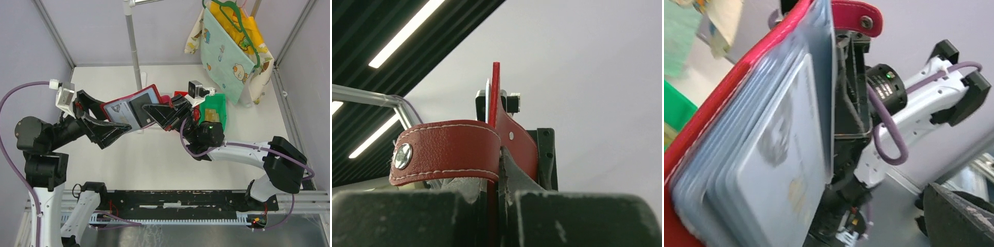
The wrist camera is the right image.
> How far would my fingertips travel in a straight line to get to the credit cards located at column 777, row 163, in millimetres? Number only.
59
